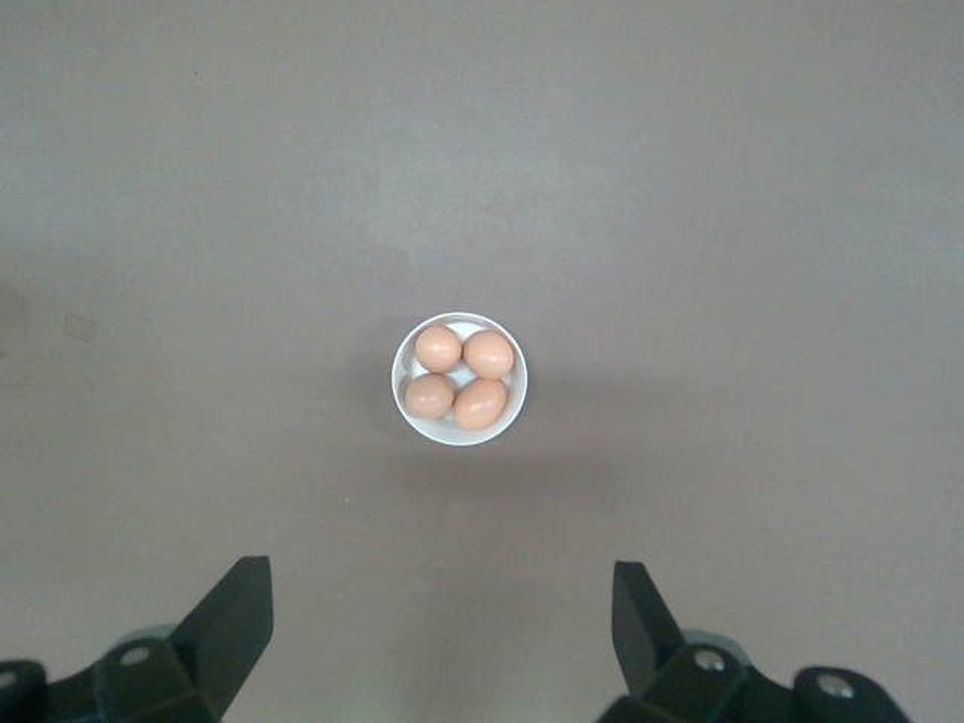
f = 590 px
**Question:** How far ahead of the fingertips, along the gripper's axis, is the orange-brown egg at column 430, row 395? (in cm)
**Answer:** ~34.8 cm.

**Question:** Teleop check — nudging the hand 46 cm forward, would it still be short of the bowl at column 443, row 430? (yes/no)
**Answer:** No.

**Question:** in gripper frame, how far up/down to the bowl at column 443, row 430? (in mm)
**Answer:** Down 43 mm.

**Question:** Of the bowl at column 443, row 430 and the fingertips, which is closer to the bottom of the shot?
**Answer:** The fingertips.

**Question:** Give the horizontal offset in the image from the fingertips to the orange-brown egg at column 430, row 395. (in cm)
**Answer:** Left 3.5 cm.

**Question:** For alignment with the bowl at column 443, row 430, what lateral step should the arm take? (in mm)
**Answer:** Left 24 mm.

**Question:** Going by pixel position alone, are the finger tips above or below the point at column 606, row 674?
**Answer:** Above.

